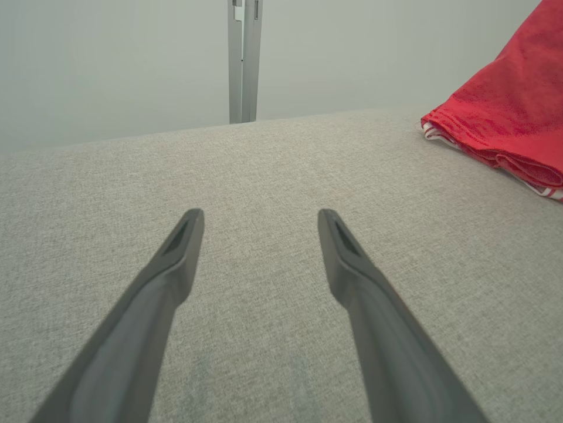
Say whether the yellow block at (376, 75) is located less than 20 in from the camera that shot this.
not in frame
What distance is the surface at (541, 32) from the camera at (inches)? Round it. Leave out the unit.
12
how far the surface at (54, 237) from the surface at (536, 246)
Report lengths in inches. Round it. Leave out the unit.
15
Seen from the camera, which is farther off, the garment at (538, 99) or the surface at (475, 33)?
surface at (475, 33)
